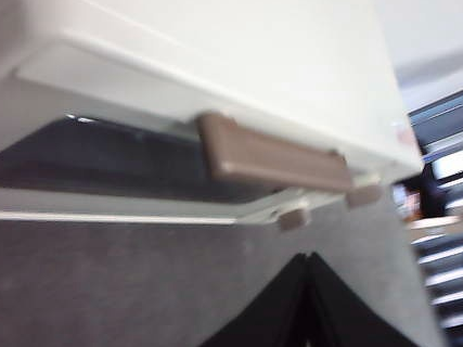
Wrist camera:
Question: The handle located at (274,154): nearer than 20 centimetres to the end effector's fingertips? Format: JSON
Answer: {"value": true}

